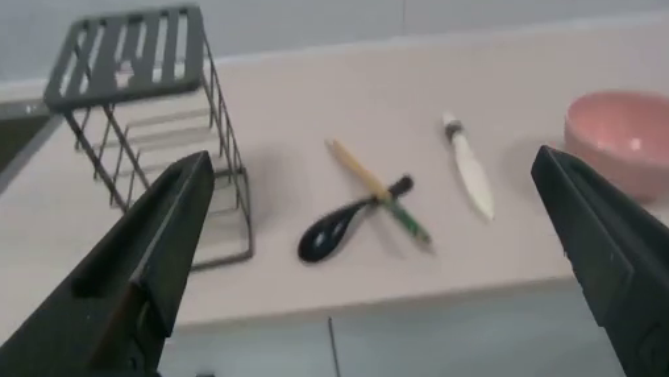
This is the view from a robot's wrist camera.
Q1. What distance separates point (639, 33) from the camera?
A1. 0.799 m.

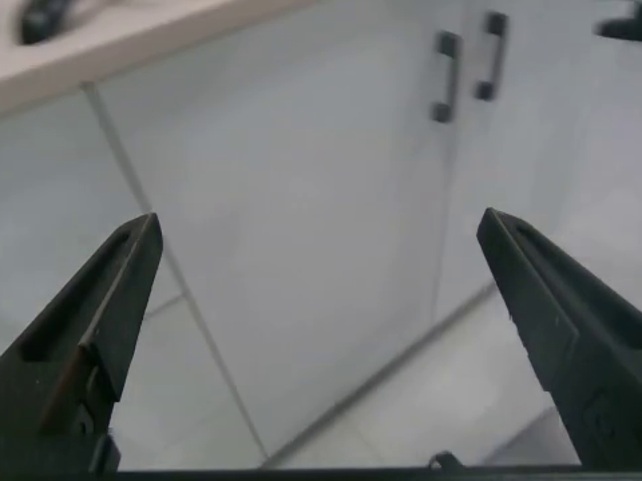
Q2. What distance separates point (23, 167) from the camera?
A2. 0.276 m.

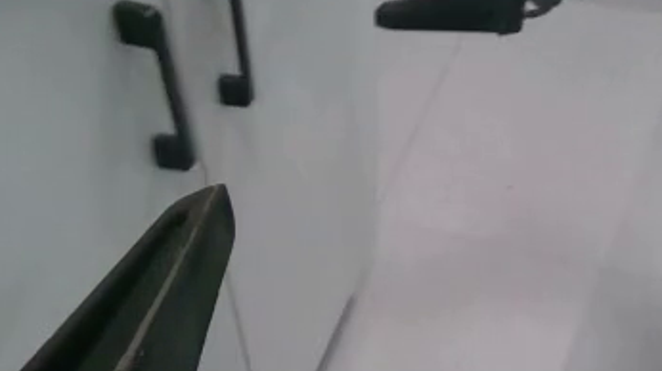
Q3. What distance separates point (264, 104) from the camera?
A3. 0.533 m.

